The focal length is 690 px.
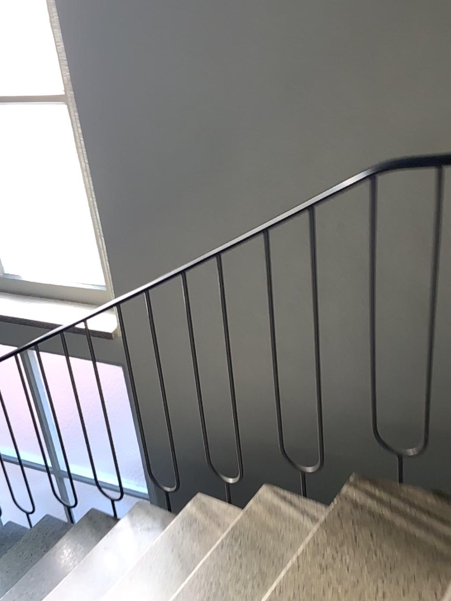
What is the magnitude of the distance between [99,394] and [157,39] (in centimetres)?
143

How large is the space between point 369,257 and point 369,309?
7.2 inches

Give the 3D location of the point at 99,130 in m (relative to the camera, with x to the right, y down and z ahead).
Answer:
(-0.43, -0.58, 2.39)

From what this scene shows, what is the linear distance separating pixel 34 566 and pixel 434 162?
2126 mm

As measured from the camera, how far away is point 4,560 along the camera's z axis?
2990 millimetres

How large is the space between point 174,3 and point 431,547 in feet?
5.47

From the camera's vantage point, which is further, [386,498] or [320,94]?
[320,94]

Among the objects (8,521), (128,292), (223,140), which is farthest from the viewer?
(8,521)

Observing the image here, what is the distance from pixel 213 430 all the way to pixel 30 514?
55.4 inches

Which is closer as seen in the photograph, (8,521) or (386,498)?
(386,498)

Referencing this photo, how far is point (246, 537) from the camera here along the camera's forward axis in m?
2.04

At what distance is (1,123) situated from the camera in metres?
2.91

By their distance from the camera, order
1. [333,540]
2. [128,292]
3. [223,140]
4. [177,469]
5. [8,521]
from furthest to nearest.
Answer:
[8,521] → [177,469] → [128,292] → [223,140] → [333,540]

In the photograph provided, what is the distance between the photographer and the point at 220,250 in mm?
2406

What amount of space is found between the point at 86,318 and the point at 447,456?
144cm

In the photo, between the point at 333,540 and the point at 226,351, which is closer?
the point at 333,540

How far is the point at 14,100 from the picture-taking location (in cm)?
281

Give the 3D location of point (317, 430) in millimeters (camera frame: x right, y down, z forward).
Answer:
(273, 385, 2060)

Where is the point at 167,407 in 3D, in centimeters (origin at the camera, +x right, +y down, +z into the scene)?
(-23, 43, 280)

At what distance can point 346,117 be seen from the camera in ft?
6.60

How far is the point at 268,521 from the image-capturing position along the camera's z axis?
6.80 ft

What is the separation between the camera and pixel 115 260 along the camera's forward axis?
2.64 meters

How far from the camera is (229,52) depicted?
2.07 metres
